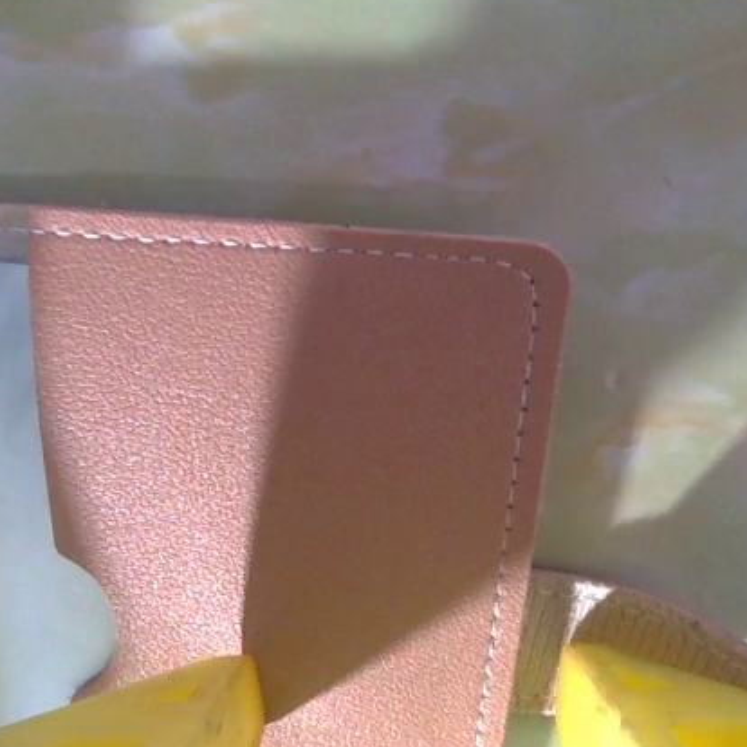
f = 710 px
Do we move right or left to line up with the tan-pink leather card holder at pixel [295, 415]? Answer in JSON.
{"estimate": "left"}
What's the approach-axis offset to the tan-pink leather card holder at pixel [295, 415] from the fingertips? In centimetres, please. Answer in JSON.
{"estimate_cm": 0.6}
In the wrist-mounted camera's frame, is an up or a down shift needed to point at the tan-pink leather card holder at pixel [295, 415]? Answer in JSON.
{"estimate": "up"}
